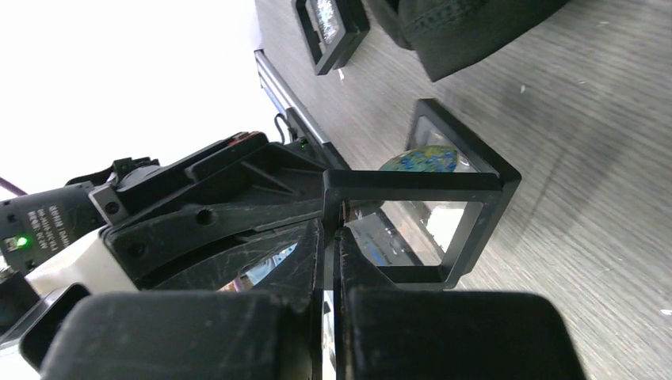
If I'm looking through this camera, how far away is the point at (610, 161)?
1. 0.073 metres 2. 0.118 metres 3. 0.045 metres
2
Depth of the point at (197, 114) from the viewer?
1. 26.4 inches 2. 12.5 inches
1
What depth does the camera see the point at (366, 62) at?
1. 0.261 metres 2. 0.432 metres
1
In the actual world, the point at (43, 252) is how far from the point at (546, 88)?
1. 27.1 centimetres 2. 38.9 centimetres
1
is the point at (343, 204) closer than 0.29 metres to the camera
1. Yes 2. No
1
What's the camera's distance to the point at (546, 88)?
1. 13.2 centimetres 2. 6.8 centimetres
1
